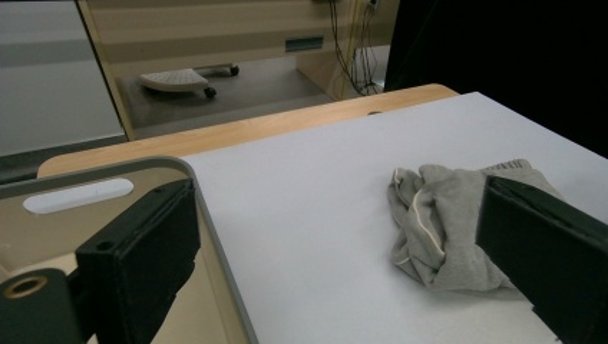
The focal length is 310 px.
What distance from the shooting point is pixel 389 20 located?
5.348ft

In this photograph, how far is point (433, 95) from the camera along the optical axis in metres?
0.68

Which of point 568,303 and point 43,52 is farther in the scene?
point 43,52

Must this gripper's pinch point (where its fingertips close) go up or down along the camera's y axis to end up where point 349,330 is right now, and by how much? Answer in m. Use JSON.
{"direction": "down", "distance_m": 0.130}

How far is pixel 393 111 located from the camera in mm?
576

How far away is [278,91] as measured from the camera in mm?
1918

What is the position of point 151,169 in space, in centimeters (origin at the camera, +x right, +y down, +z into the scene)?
(-14.3, -0.1, 29.1)

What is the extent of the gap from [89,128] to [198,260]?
128.2cm

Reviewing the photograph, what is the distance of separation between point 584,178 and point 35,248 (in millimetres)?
684

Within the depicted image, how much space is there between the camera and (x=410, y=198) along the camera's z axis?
36.4 centimetres

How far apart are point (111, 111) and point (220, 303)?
1.30 metres

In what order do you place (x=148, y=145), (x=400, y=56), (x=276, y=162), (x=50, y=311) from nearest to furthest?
1. (x=50, y=311)
2. (x=276, y=162)
3. (x=148, y=145)
4. (x=400, y=56)

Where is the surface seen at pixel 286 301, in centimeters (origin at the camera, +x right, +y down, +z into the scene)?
(-1.5, 11.8, 28.1)

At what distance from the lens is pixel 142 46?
4.109 feet

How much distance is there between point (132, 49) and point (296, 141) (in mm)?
1110

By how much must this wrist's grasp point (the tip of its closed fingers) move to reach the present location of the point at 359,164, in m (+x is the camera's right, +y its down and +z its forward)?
(0.070, -0.017, 0.332)

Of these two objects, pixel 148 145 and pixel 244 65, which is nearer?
pixel 148 145

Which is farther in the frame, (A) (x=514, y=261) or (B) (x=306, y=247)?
(B) (x=306, y=247)

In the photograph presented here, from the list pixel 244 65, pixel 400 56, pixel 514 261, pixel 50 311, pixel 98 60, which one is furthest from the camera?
pixel 244 65

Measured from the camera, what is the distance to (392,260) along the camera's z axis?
313 mm

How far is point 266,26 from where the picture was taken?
1.42 meters

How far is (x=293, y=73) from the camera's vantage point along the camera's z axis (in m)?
2.14

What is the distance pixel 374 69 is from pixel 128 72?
1286mm

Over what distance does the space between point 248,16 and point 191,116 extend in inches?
23.12

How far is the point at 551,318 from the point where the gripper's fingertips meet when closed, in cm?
6.8

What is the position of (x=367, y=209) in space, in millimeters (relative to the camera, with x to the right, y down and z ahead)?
(79, 47, 376)

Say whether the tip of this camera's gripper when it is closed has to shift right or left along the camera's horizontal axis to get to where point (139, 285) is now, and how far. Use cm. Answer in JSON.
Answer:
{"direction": "left", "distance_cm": 4.4}
